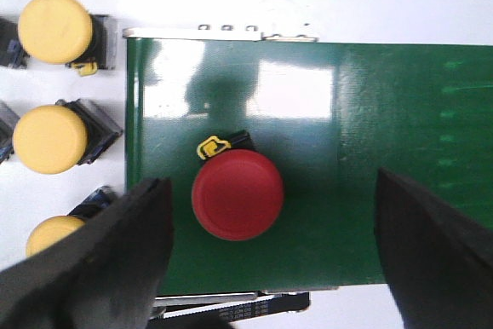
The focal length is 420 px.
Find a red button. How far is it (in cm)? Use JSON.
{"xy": [237, 186], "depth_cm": 20.0}
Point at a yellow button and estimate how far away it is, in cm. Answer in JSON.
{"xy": [55, 24], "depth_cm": 22.7}
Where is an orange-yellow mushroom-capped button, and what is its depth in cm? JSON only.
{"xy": [49, 232], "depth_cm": 23.4}
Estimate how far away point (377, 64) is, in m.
0.25
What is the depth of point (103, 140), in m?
0.27
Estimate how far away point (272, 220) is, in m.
0.20
